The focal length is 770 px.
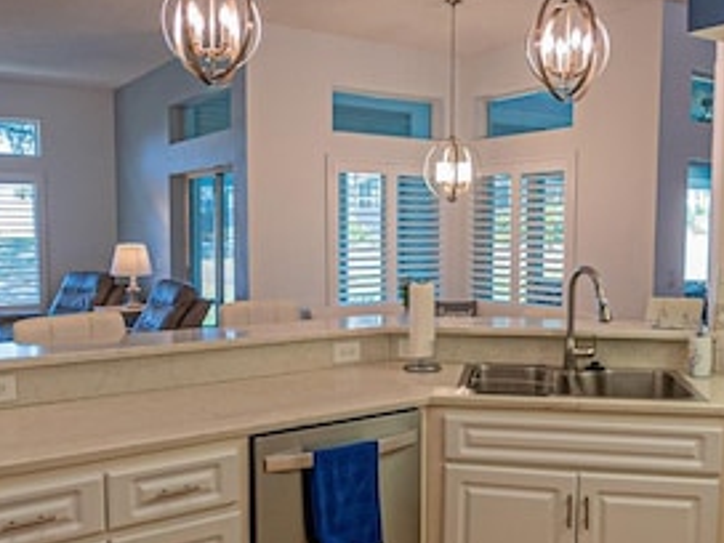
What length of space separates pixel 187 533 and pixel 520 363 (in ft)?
5.24

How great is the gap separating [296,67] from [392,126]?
115 centimetres

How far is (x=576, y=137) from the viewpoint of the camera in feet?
19.9

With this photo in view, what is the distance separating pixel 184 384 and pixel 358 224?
3.99 meters

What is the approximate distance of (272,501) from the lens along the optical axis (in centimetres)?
230

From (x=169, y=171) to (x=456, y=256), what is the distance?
2921 mm

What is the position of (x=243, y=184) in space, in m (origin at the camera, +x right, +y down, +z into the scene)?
(-0.92, -0.68, 6.13)

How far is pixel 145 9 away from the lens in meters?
5.64

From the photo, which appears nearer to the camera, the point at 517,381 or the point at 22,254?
the point at 517,381

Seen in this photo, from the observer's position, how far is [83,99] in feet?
29.0

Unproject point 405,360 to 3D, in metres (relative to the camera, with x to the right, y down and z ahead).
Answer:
(0.20, 0.38, 3.29)

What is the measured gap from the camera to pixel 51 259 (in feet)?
28.7

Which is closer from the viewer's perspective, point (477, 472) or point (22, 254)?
point (477, 472)

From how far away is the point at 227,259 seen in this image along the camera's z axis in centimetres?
707

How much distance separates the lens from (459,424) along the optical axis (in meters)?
2.65

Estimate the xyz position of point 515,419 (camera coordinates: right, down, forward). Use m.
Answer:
(0.53, 0.50, 2.60)

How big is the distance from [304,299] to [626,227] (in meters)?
2.61

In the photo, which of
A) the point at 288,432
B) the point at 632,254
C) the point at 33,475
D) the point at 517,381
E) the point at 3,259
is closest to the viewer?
the point at 33,475

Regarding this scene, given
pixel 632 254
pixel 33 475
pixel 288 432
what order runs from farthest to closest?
pixel 632 254, pixel 288 432, pixel 33 475

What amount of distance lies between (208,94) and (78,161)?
2.49 meters

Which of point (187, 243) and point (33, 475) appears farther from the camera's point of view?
point (187, 243)

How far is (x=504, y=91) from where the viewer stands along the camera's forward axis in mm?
6768

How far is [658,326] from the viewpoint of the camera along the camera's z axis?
10.3ft
